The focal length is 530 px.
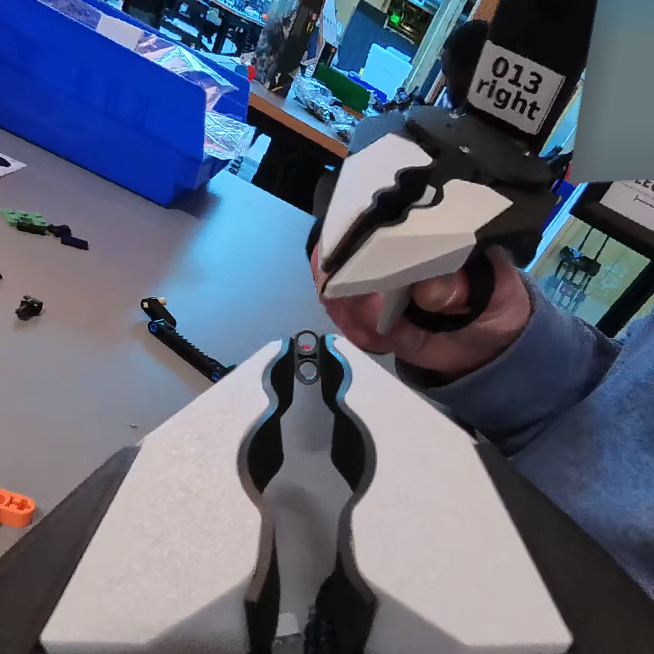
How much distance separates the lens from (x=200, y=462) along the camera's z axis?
87mm

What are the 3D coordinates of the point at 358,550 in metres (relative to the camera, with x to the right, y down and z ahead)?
(0.004, 0.032, 0.071)

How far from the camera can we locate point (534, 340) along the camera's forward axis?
0.940 feet

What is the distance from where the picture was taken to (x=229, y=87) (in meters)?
0.594

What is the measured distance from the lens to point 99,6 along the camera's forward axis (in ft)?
1.939

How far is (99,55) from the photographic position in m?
0.423

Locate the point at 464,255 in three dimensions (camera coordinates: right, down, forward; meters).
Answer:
(0.049, -0.024, 0.200)

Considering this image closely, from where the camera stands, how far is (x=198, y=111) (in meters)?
0.435

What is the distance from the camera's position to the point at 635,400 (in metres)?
0.244

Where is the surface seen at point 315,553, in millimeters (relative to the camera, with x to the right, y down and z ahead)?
(-5, 99, 219)

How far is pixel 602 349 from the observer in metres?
0.319

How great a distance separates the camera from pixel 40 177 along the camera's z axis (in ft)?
1.349
